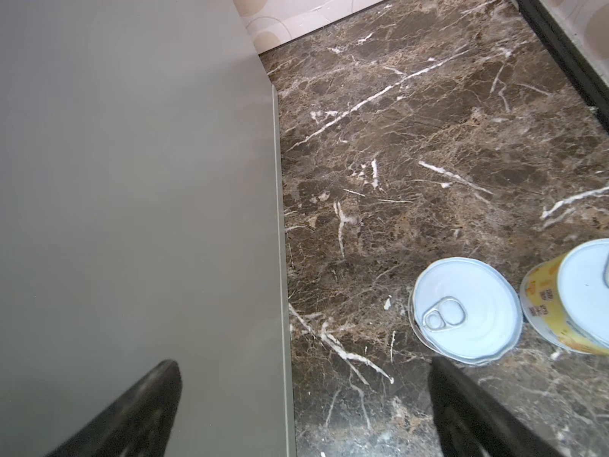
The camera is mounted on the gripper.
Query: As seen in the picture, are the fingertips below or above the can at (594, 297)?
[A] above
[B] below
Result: B
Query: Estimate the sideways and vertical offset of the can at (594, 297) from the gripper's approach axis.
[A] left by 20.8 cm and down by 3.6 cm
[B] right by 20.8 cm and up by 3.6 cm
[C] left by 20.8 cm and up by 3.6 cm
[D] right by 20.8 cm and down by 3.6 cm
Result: D
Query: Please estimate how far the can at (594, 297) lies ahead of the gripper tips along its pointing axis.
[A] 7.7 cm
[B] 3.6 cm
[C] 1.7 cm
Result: A
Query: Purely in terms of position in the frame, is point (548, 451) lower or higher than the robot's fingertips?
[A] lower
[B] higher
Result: A
